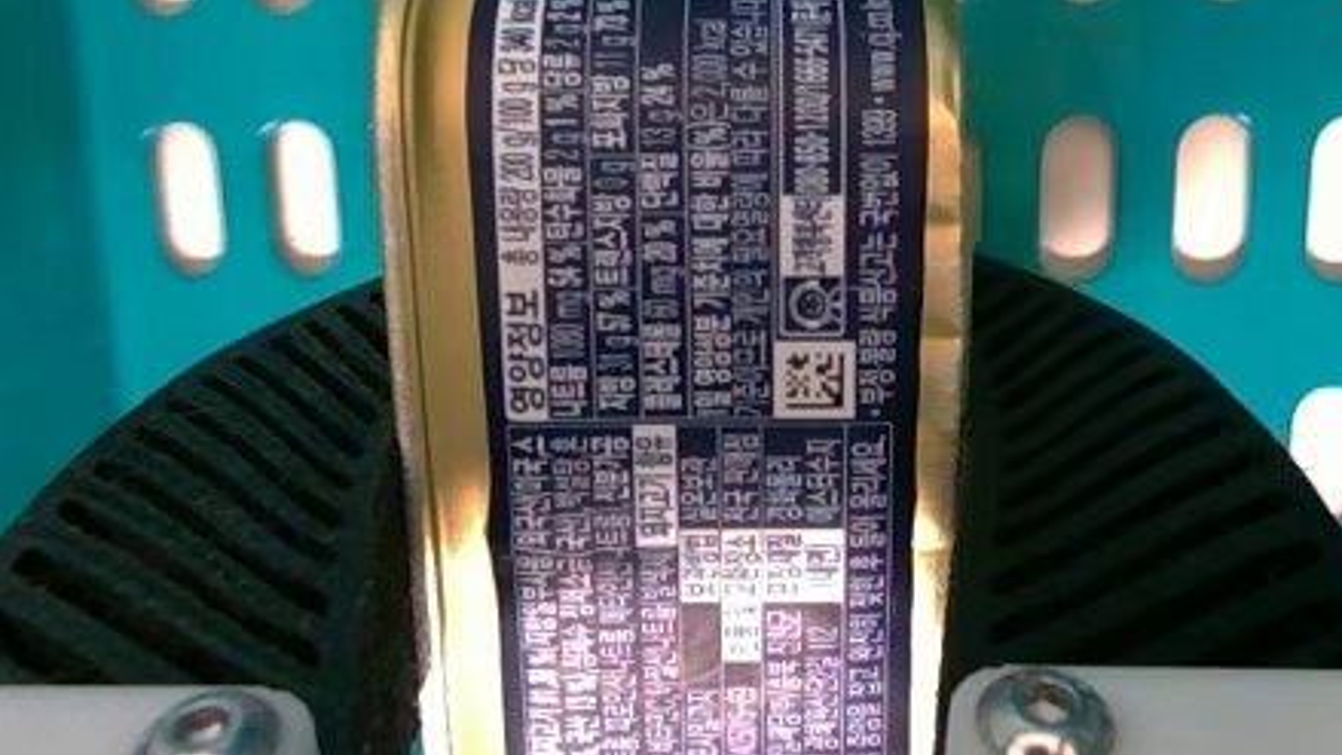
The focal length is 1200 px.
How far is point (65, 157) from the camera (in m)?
0.168
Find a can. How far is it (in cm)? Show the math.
Position in the image: (701, 426)
Edges: (402, 422), (955, 451)
Span in the image = √((955 - 402)² + (451 - 422)²) = 554 px
Actual span ≈ 4.8 cm
Depth = focal length · actual span / span in the image = 1200 · 4.8 / 554 = 10.4 cm
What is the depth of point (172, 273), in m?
0.175
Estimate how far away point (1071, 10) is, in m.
0.157
